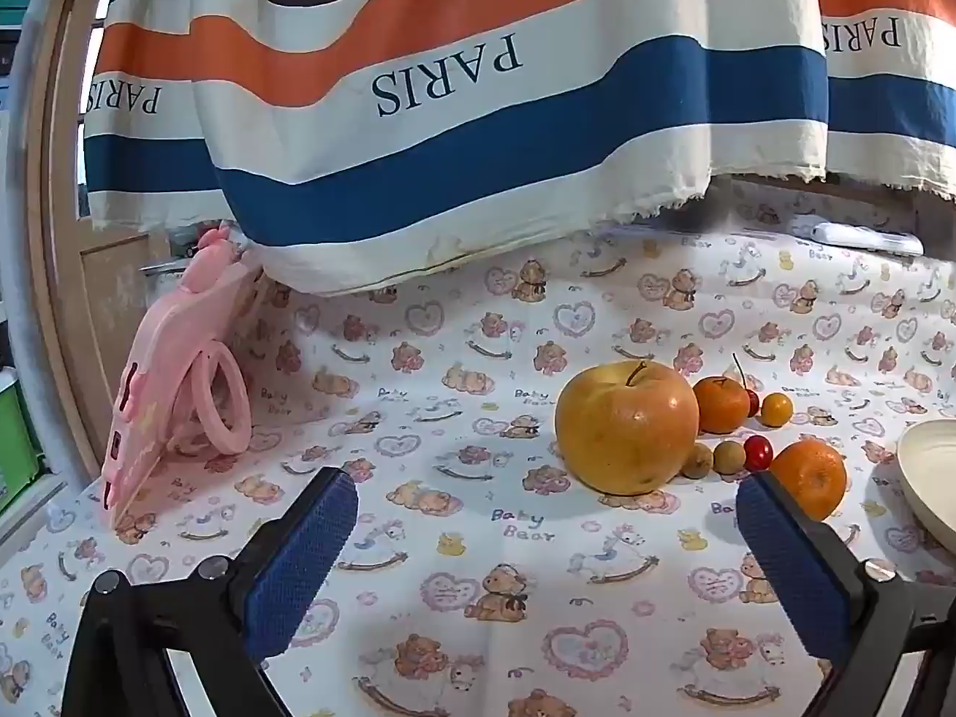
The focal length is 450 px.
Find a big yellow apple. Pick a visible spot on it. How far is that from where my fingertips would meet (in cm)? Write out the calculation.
Where the fingertips would meet: pixel (542, 457), depth ≈ 13.1 cm
Big yellow apple: pixel (626, 427), depth ≈ 24.1 cm
Forward = object depth − fingertip depth = 24.1 − 13.1 = 11.0 cm
Right of the fingertips ≈ 4.6 cm
Down from the fingertips ≈ 1.3 cm
Straight-line distance = √(forward² + right² + down²) = √(11.0² + 4.6² + 1.3²) = 12.0 cm
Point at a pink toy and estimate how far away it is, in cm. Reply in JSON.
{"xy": [174, 408], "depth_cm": 25.5}
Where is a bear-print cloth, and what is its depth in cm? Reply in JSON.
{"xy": [472, 584], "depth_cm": 19.6}
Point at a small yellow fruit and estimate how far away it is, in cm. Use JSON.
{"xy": [777, 408], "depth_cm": 32.7}
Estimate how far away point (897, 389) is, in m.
0.380
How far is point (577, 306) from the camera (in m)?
0.392
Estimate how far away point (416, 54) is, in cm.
29.7
